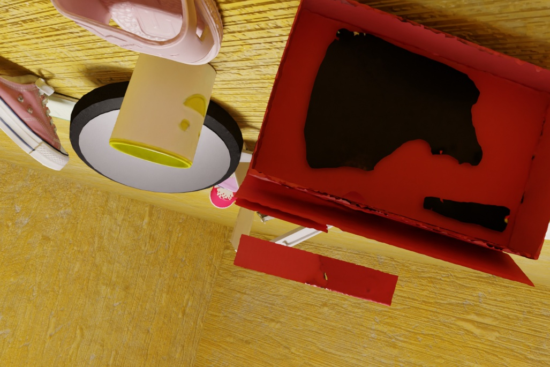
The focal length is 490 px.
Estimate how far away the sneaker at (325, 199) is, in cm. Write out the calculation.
Edge pixels: (285, 189), (389, 215)
Real span across the line of sight ≈ 19.7 cm
Span in the image = √((389 - 285)² + (215 - 189)²) = 107 px
Distance from the camera = focal length × real span / span in the image = 490 × 19.7 / 107 = 90.2 cm
